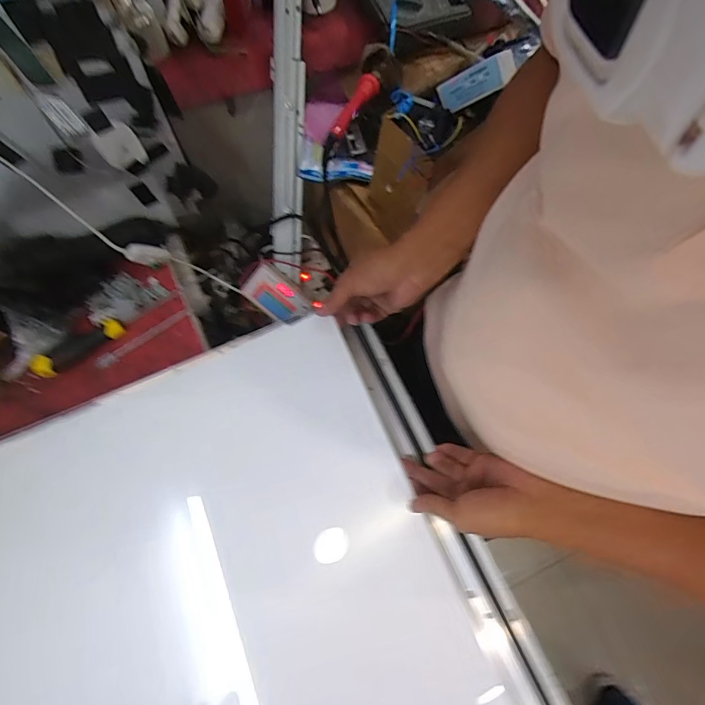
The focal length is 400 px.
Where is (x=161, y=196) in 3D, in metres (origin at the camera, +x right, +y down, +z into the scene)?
(-0.237, -0.194, 0.501)

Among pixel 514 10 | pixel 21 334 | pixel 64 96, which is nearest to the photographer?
pixel 64 96

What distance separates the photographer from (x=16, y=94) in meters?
0.342

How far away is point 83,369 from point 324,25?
555 mm

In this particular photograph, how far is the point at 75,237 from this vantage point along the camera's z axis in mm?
472

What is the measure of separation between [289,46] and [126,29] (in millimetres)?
246

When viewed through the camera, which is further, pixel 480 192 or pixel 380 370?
pixel 380 370

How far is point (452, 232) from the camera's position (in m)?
0.387

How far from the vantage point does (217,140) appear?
65.6 centimetres

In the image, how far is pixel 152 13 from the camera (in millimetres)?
489

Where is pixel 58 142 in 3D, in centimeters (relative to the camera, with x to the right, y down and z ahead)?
(-28.2, -20.1, 38.8)

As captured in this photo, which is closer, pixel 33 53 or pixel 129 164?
pixel 33 53

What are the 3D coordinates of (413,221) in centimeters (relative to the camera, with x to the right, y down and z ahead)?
(7.6, -16.3, 50.2)

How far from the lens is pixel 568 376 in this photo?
25.6cm

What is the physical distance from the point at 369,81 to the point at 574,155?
34.7 centimetres

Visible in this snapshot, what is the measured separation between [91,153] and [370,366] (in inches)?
14.45

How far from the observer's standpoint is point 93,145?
405 mm

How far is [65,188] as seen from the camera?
1.401ft

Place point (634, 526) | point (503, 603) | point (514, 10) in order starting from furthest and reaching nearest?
point (514, 10), point (503, 603), point (634, 526)

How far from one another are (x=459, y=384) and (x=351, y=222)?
0.277 m

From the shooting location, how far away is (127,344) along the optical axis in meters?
0.509

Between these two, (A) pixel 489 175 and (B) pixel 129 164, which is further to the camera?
(B) pixel 129 164

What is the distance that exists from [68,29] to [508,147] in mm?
376
